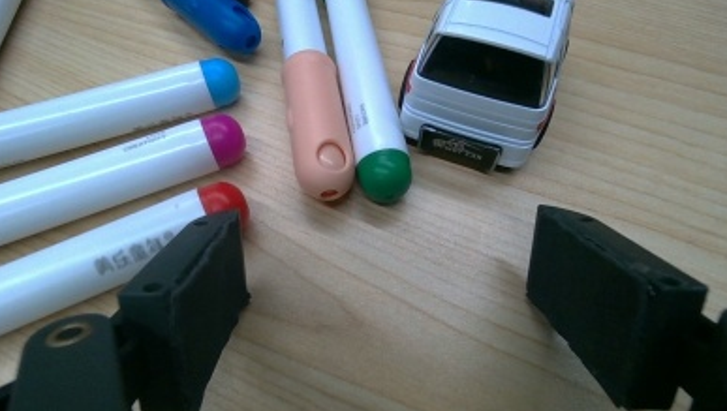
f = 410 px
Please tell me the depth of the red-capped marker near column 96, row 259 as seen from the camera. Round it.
It's about 10 centimeters away.
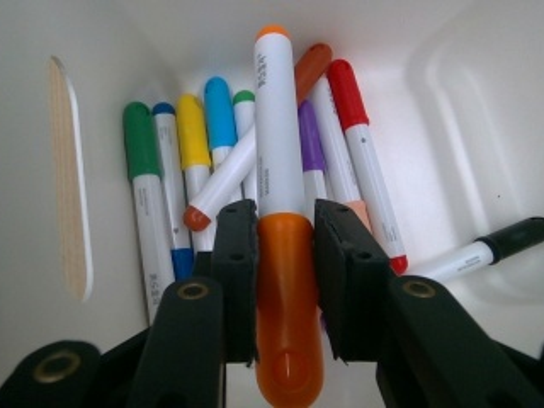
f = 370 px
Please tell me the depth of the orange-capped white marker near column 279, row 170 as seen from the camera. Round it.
It's about 11 centimeters away.
